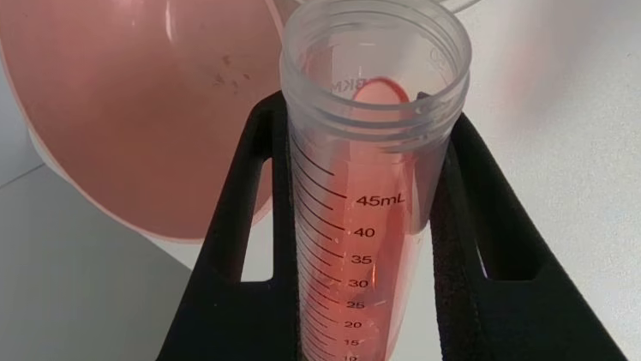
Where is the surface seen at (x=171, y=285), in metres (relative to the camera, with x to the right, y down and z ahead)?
(-0.198, 0.137, 0.745)

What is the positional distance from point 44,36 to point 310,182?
19.7 centimetres

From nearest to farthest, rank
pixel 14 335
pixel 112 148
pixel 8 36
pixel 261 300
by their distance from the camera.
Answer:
pixel 261 300 < pixel 8 36 < pixel 112 148 < pixel 14 335

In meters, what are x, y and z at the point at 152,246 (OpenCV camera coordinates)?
(-0.191, 0.074, 0.633)

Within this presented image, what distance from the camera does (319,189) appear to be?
108mm

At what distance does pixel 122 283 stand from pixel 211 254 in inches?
22.50

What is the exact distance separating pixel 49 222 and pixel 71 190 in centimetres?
3.0

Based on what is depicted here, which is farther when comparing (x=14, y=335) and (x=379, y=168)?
(x=14, y=335)

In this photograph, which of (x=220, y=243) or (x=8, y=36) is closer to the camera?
(x=220, y=243)

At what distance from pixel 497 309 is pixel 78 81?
0.24 m

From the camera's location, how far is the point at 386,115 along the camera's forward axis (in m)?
0.09

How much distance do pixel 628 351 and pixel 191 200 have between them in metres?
0.21

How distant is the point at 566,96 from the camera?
0.22 meters

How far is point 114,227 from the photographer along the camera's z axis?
0.54m

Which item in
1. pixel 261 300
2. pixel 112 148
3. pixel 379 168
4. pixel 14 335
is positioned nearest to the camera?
pixel 261 300

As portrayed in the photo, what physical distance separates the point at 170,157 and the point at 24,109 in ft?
0.23

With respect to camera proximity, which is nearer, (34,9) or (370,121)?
(370,121)

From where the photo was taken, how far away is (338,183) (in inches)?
4.08

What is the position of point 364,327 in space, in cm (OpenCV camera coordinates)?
(1.1, 3.5, 13.7)

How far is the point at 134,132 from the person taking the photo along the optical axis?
0.27 metres

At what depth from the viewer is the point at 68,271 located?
50.3 centimetres

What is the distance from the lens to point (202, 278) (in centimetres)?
8.0

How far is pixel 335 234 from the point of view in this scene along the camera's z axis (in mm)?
114
